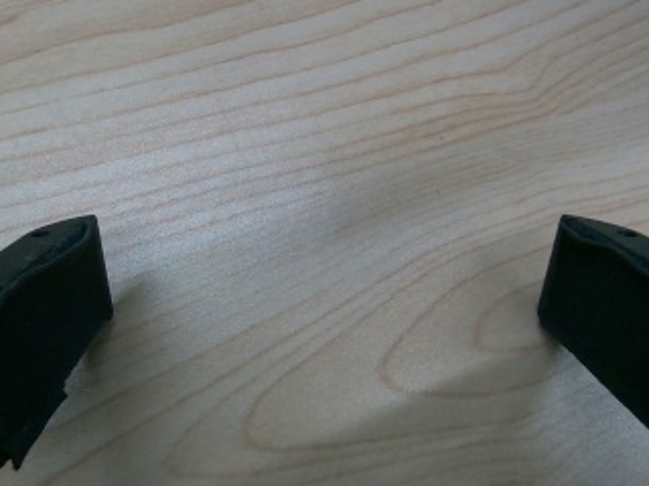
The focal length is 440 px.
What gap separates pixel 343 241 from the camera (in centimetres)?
11.7

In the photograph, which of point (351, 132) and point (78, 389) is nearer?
point (78, 389)

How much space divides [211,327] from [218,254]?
19 millimetres

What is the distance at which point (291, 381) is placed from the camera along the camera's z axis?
102 millimetres

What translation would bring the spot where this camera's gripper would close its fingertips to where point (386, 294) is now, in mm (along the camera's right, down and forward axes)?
(14, 6, -1)

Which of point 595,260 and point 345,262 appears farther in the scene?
point 345,262

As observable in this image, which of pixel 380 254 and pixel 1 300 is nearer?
pixel 1 300

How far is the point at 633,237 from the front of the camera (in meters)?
0.081

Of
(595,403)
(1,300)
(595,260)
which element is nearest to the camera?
(1,300)

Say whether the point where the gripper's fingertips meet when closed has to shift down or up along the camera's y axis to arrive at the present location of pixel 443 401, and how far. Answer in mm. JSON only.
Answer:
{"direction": "down", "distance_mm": 30}

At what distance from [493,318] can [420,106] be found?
65 mm

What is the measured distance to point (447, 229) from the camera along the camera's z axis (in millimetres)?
121

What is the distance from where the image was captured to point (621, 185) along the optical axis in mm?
129

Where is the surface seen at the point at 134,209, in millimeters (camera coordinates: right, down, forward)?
(-50, -9, 114)

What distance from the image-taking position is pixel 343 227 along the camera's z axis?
118mm

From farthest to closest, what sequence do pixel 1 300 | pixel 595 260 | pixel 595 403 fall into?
pixel 595 403, pixel 595 260, pixel 1 300

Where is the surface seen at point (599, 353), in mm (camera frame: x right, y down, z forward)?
(50, 20, 83)

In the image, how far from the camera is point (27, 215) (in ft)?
0.358

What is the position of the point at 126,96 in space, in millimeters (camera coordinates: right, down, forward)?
(-58, -43, 124)

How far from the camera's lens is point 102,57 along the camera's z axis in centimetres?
12.7

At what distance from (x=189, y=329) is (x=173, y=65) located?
7.9cm

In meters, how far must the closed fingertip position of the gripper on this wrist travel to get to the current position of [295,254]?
0.011

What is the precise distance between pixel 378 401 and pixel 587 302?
48 mm

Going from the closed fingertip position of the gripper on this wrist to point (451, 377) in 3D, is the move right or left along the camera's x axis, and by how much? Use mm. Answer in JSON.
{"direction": "right", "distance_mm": 28}

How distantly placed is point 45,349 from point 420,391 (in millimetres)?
79

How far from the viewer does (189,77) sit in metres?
0.129
